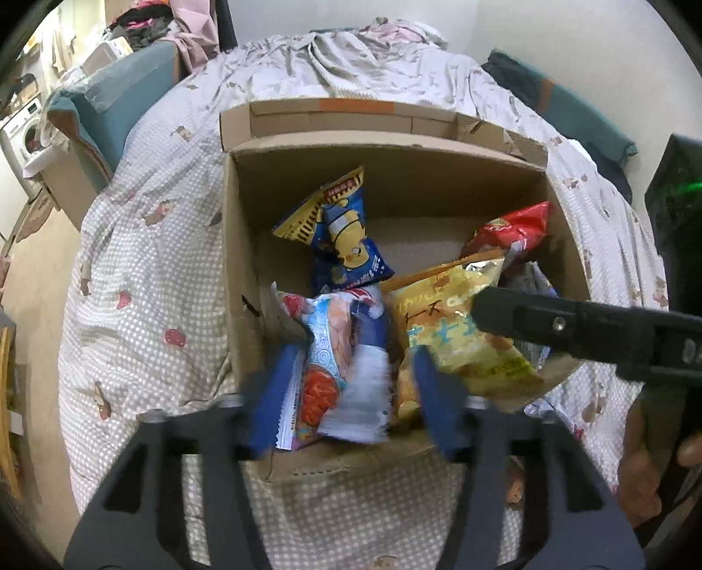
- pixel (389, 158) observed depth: 172 mm.
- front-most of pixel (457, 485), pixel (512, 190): Pixel (457, 485).
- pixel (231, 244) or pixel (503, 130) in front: Pixel (231, 244).
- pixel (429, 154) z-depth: 172 mm.
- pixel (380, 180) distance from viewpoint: 197 mm.
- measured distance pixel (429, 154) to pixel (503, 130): 170 mm.
